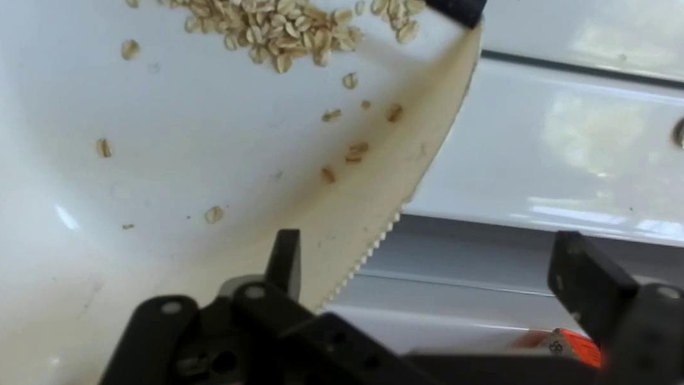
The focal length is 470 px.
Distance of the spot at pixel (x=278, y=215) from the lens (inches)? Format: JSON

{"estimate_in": 9.2}

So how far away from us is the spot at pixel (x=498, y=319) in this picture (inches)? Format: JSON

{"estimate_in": 11.5}

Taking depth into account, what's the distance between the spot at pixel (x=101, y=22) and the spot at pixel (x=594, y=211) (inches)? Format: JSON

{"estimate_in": 10.2}

